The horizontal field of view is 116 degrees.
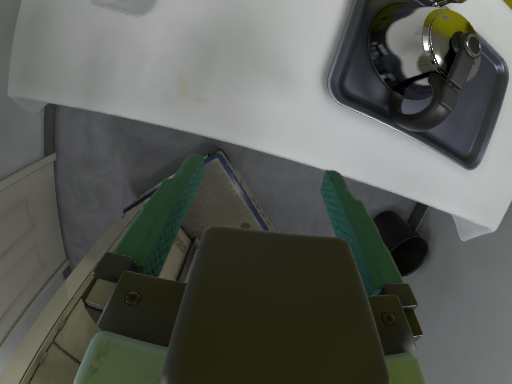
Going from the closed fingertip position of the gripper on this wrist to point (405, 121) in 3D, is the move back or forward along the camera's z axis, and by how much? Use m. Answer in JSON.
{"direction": "forward", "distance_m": 0.095}

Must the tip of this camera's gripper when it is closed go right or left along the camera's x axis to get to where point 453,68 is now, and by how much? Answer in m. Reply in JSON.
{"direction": "right", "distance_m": 0.203}

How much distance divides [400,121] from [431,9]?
0.499 feet

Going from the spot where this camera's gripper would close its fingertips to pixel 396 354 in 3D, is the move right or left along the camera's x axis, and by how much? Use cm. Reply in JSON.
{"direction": "right", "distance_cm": 2.9}

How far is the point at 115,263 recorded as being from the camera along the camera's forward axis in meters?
0.072

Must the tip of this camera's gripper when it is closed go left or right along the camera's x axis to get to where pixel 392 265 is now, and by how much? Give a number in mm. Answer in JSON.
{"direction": "right", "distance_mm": 49}

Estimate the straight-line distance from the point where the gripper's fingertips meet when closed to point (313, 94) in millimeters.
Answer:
219

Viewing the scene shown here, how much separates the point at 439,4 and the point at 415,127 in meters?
0.205

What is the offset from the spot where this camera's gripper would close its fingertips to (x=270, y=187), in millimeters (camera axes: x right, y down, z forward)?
(65, -9, 1050)

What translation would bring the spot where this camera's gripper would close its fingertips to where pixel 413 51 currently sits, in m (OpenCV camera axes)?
(0.178, -0.151, 0.053)

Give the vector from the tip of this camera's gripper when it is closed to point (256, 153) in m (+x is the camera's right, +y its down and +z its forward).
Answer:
(-0.003, -0.164, 0.982)

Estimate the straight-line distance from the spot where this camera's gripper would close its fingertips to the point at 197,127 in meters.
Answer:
0.221

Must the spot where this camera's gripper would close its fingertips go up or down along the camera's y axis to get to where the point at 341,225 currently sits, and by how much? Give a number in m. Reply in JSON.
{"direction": "down", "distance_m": 0.030}

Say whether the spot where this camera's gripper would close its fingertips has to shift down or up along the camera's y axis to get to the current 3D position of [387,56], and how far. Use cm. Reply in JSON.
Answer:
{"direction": "up", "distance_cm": 16.4}

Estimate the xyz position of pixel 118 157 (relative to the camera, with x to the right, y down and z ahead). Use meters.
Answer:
(-0.713, -0.179, 1.166)

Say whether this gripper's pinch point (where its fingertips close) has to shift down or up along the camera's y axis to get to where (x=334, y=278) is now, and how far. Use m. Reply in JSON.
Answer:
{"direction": "down", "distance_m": 0.028}

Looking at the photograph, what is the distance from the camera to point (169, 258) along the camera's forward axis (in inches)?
36.08

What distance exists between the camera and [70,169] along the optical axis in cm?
119.6

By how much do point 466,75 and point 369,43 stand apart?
0.486 feet

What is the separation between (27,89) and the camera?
313mm
